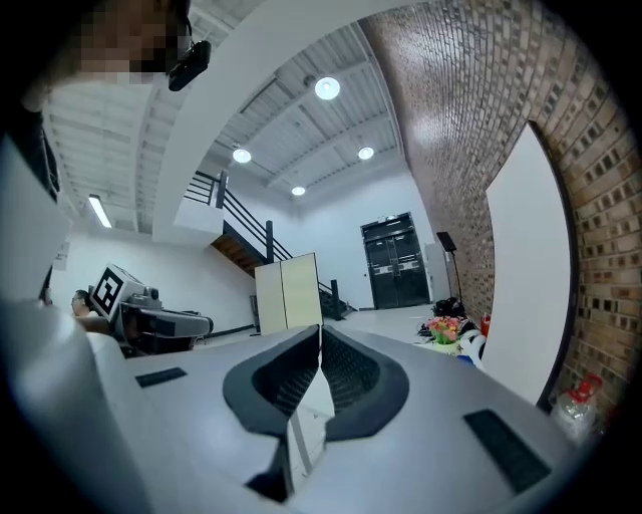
Prompt: If you measured straight from point x=336, y=254 to point x=424, y=175 with a ruler, what would you get? Report lengths in feet.
Response: 13.6

Prompt: If you measured straight from point x=394, y=170 to point x=201, y=313 with a ruler, what would you get? Report lengths in feet.
Response: 26.6

Prompt: If you measured straight from point x=269, y=289 to point x=408, y=262 with a ruler, what would you get? Report lengths in feet.
Response: 14.9

Prompt: Are the camera and point x=262, y=121 separated by more than 25 ft? True or false?
Response: False

Prompt: Is point x=201, y=313 or is point x=408, y=262 the farther one from the camera?
Response: point x=408, y=262

Prompt: Who is nearer to the camera, point x=394, y=170 or point x=424, y=175?
Response: point x=424, y=175

